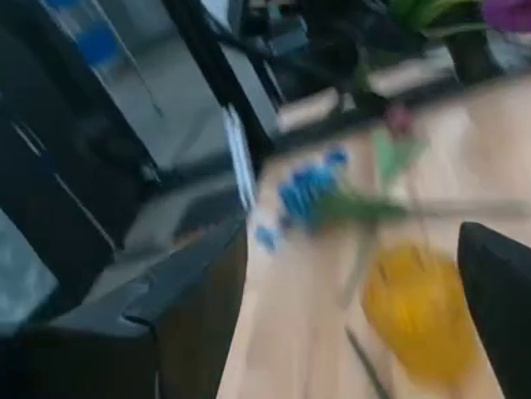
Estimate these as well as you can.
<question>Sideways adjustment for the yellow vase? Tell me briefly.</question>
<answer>54 mm right to line up with the yellow vase.</answer>
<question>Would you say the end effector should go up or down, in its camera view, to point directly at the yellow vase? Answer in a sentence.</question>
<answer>Go down to aim at the yellow vase.</answer>
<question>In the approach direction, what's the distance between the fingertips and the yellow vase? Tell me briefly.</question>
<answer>The yellow vase: 133 mm.</answer>
